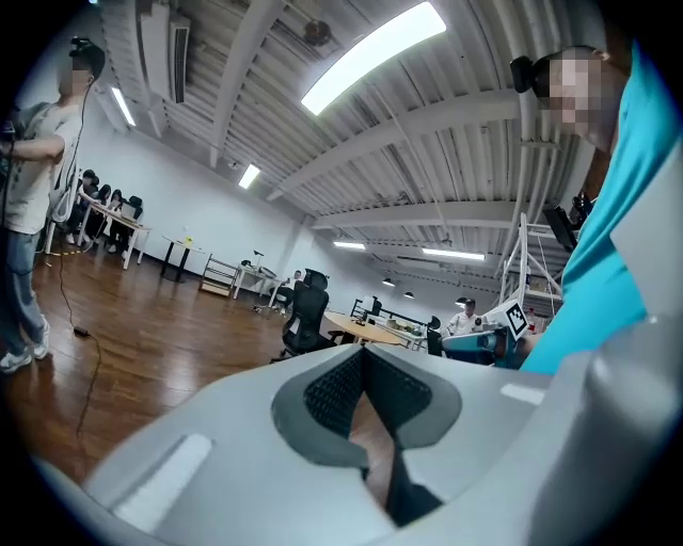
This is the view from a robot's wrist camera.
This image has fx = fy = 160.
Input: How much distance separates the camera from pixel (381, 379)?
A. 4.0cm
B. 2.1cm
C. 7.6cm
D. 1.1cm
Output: C
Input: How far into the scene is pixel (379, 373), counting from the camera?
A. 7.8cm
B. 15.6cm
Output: A
